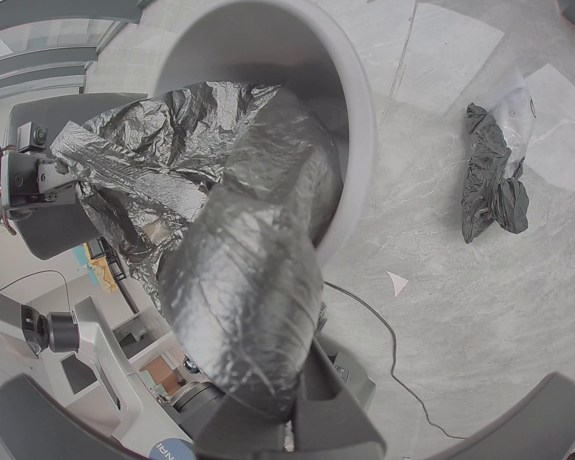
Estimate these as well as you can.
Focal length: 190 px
In camera coordinates, the point at x=328, y=318 has a depth of 0.431 m.
From the viewpoint of this photo, the point at x=440, y=99 is 0.194 m away.
The extra depth of the point at x=397, y=271 over the point at x=192, y=80 is 0.170 m.
The scene depth at the point at x=378, y=349 is 0.387 m.
